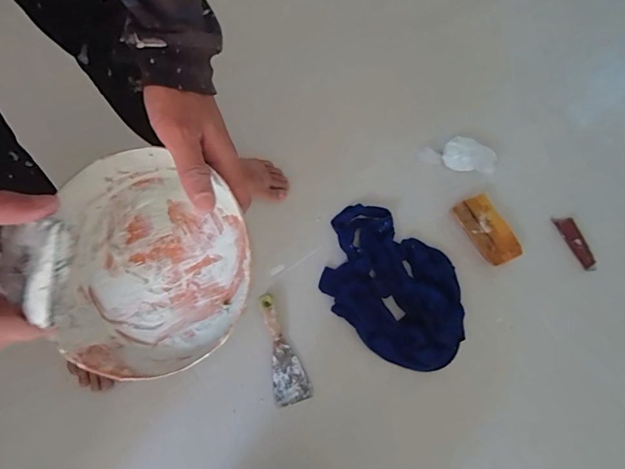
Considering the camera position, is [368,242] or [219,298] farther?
[368,242]

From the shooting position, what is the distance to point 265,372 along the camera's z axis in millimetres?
801

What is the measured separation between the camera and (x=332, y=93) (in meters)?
1.613

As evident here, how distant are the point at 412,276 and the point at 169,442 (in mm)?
569

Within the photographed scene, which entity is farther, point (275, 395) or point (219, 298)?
point (275, 395)

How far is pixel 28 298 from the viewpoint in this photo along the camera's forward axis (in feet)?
0.899

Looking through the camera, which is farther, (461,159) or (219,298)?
(461,159)

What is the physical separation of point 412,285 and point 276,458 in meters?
0.419

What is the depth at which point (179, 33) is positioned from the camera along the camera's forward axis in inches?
11.82

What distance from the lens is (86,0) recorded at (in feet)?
1.708

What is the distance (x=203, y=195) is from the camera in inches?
12.37

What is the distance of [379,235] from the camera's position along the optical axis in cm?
93.6

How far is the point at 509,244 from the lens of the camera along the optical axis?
901mm

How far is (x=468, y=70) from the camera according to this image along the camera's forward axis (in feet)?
4.572

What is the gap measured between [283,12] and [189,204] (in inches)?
64.94

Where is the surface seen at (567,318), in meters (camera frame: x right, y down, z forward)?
(0.613, 0.203, 1.016)

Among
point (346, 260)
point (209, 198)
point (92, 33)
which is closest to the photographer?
point (209, 198)

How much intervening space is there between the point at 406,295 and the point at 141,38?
0.703 m

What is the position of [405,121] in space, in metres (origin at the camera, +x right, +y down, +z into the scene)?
(0.341, -0.413, 1.543)

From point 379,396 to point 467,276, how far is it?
1.191ft

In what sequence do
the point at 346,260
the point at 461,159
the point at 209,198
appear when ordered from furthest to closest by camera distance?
the point at 461,159, the point at 346,260, the point at 209,198

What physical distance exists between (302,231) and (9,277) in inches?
26.33

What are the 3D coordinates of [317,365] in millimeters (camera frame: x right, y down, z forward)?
(11, 250, 806)
